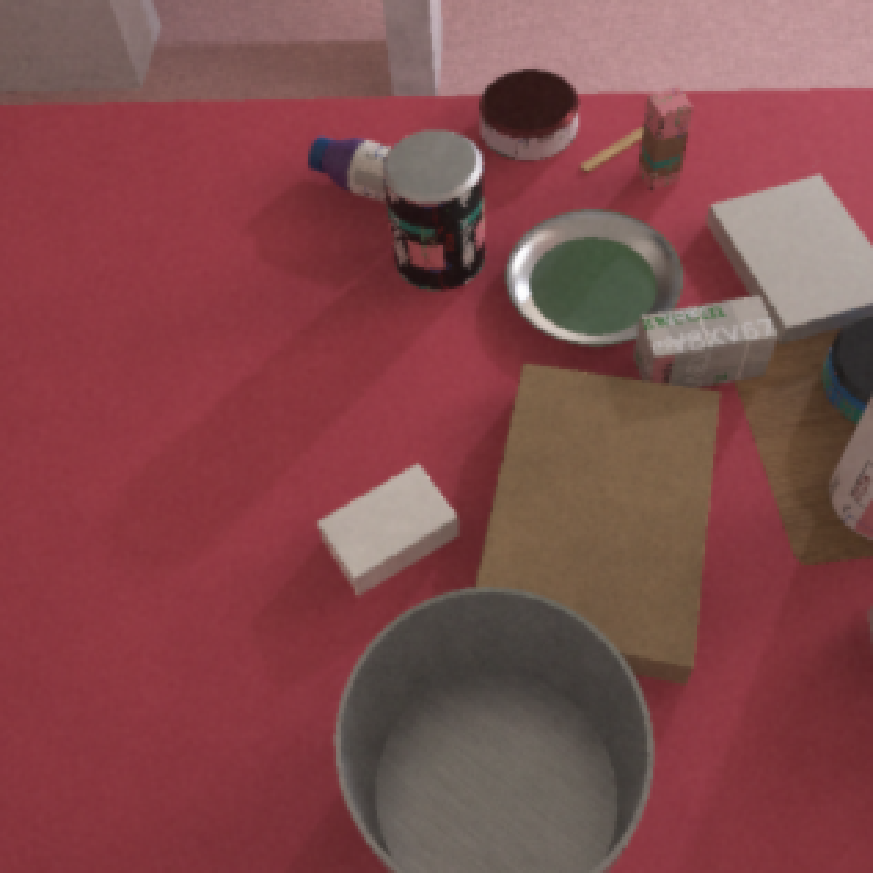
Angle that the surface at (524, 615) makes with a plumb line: 1°
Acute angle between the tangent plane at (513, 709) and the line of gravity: 90°
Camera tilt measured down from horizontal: 59°
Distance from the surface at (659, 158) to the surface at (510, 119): 13 centimetres
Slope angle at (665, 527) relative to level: 0°
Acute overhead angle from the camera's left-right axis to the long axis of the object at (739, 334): 10°
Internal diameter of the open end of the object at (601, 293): 13 centimetres
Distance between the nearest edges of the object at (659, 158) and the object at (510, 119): 6 centimetres
